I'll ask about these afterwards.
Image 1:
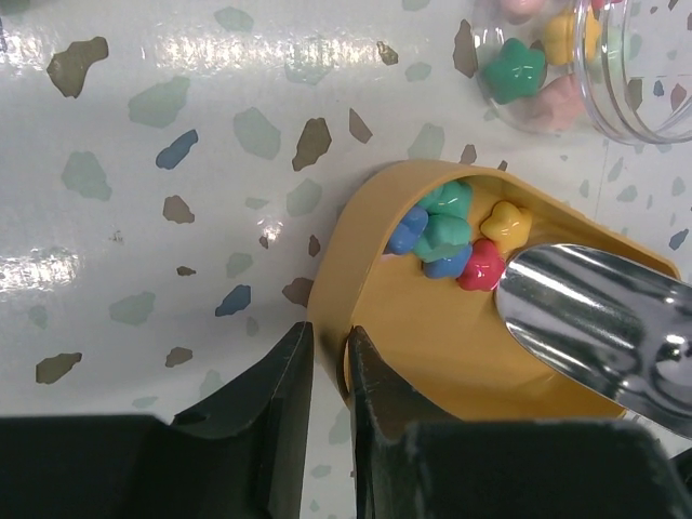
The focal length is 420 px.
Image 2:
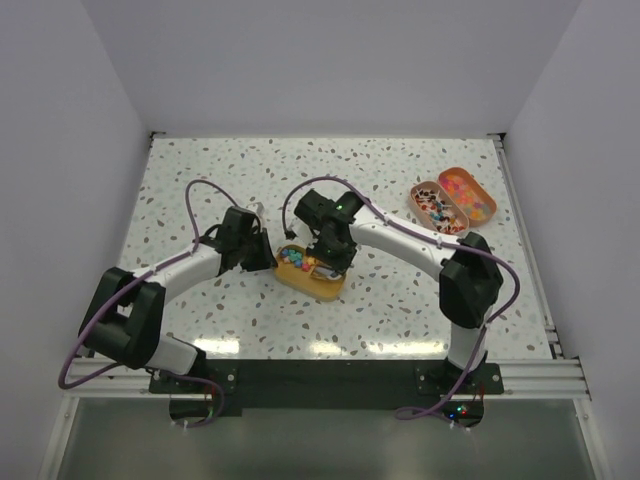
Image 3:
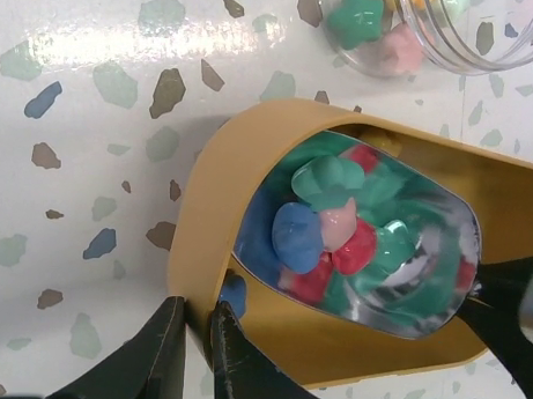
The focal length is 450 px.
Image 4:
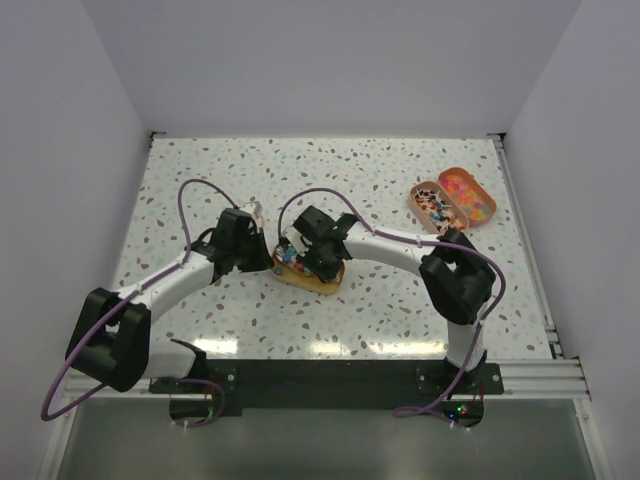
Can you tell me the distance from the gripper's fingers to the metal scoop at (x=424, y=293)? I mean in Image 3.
9.9 cm.
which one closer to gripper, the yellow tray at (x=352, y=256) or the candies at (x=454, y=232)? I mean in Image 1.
The yellow tray.
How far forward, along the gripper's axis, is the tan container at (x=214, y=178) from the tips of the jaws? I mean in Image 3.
2.6 cm.
